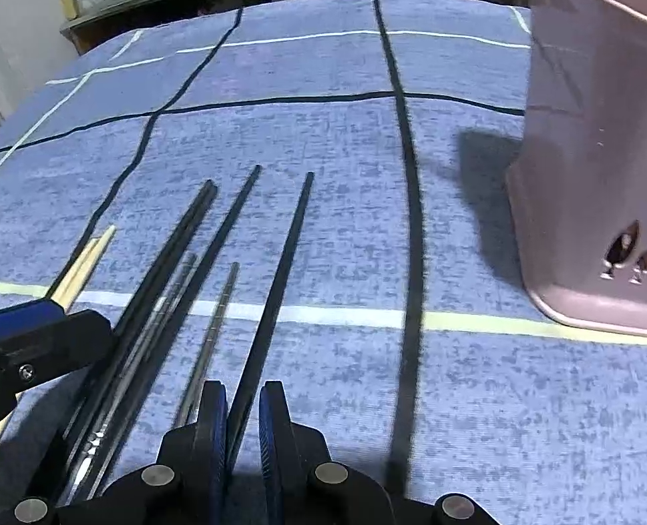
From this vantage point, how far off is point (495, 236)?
162 mm.
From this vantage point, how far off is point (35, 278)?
171 mm.
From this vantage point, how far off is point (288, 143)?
220 mm.
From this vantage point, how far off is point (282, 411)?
99 mm.
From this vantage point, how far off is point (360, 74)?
270 mm.
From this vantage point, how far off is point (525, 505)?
93 mm.
